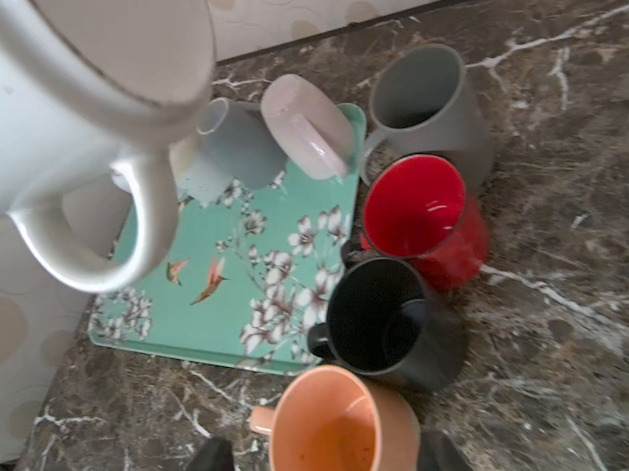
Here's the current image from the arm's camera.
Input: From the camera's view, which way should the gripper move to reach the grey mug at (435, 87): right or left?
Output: right
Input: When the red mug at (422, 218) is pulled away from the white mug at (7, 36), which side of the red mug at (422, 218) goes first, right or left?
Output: right
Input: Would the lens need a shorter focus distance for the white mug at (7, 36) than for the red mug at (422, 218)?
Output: yes
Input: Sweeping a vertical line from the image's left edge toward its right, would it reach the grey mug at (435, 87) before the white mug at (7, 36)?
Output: no
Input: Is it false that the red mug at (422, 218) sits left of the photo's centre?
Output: yes
